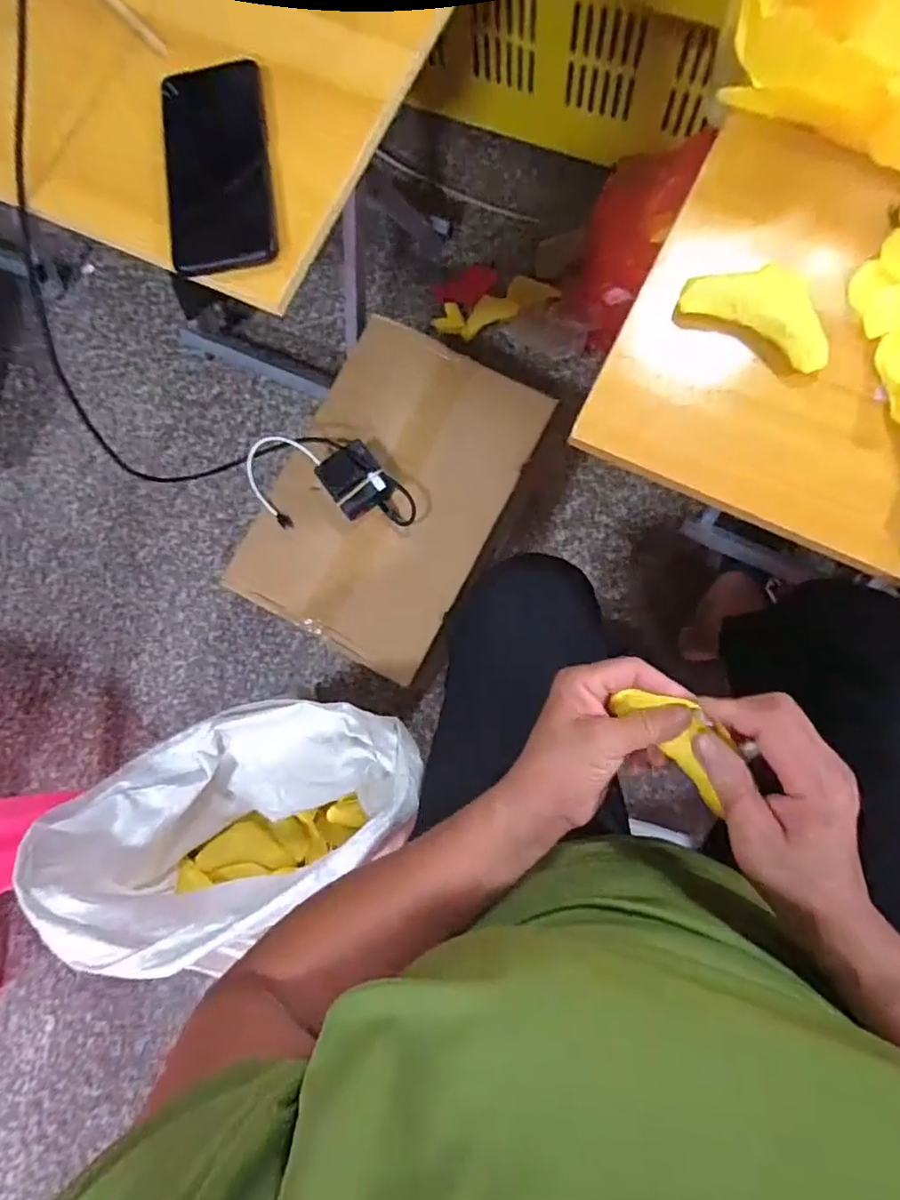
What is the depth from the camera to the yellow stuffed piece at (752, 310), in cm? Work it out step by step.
Opposite edges: (681, 289), (829, 356)
Physical span parallel to the image plane: about 11.2 cm
Span in the image = sqrt((829 - 681)^2 + (356 - 289)^2) = 162 px
Focal length: about 600 px
Depth = focal length * physical span / span in the image = 600 * 11.2 / 162 = 41.5 cm
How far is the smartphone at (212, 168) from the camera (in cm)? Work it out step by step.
Opposite edges: (204, 67), (224, 273)
Physical span parallel to the image plane: about 14.6 cm
Span in the image = sqrt((224 - 204)^2 + (273 - 67)^2) = 207 px
Depth = focal length * physical span / span in the image = 600 * 14.6 / 207 = 42.3 cm
